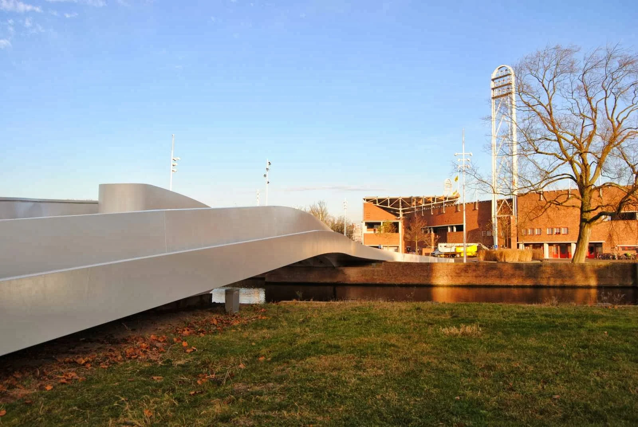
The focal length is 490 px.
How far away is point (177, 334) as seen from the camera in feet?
28.0

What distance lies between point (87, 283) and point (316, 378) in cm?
342

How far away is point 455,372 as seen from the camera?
5.40 meters

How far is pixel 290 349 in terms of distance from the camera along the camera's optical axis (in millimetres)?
6941

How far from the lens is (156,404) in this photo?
15.0ft

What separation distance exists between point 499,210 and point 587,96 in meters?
36.7

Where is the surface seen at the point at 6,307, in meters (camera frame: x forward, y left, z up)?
(5.37, 3.44, -1.04)

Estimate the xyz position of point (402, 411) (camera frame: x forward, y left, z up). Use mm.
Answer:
(4234, -729, -1721)

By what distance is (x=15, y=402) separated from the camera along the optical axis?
15.7ft

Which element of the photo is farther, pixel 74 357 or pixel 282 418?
pixel 74 357

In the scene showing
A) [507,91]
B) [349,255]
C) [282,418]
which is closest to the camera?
[282,418]

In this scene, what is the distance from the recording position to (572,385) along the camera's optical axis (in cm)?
487

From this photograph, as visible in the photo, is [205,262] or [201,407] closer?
[201,407]

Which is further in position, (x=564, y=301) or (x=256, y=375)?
(x=564, y=301)

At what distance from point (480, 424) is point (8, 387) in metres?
4.84

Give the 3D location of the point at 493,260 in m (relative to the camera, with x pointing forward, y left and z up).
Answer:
(34.50, -12.37, -3.36)

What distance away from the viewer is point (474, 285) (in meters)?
30.4

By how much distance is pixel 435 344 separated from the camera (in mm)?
6957

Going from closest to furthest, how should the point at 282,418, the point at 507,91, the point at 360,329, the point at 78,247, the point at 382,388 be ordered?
the point at 282,418 < the point at 382,388 < the point at 78,247 < the point at 360,329 < the point at 507,91

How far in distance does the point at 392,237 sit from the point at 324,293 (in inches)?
1798

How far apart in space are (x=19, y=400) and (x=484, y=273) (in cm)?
2887

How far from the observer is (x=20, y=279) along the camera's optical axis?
554cm

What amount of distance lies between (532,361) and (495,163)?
52031mm
